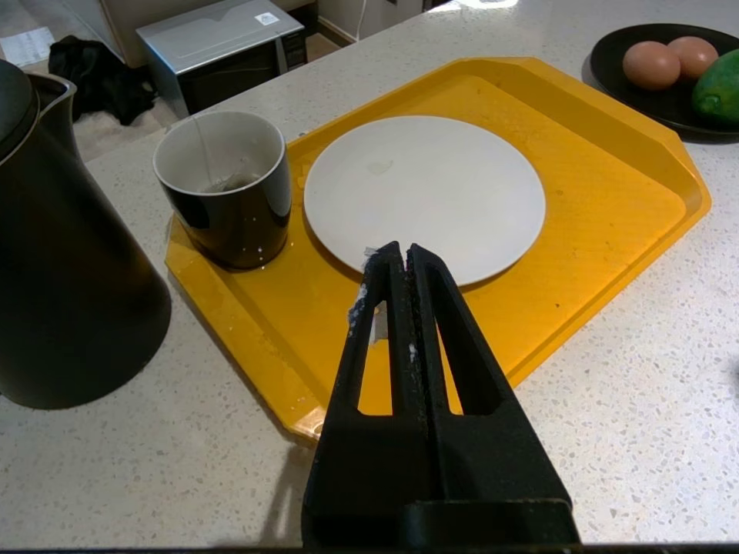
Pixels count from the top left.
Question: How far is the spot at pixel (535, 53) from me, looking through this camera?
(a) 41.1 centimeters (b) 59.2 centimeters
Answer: b

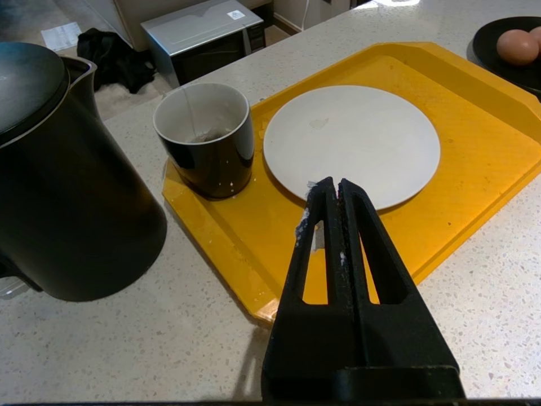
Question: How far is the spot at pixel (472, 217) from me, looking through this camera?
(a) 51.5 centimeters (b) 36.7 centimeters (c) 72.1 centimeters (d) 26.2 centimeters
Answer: b

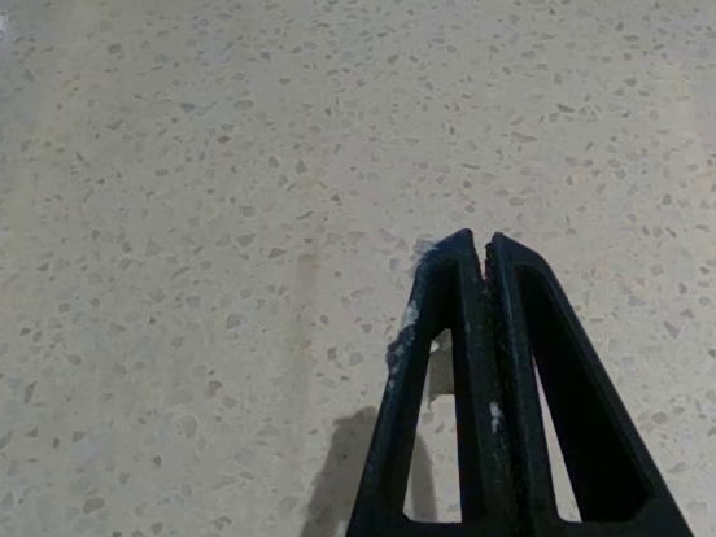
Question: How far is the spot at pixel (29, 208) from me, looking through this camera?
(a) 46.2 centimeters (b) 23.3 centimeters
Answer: b

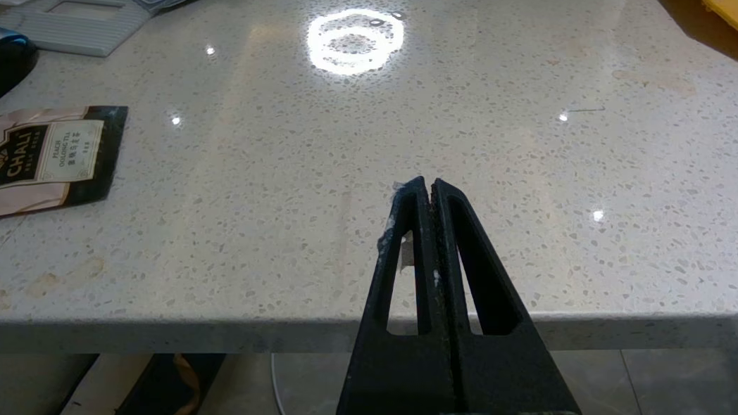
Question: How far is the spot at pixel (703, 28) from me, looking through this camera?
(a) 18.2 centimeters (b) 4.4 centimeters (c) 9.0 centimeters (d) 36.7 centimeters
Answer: d

